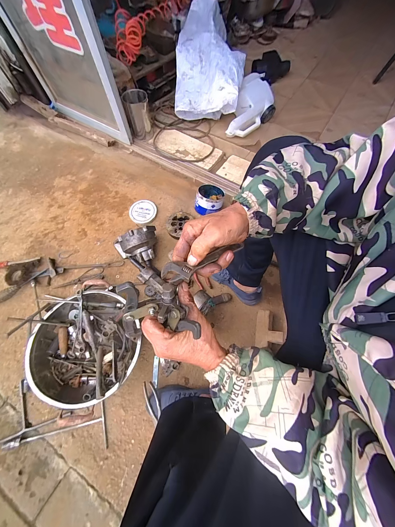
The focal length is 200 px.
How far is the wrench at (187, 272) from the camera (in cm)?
30.7
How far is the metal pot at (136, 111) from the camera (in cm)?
124.7
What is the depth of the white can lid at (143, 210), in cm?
94.3
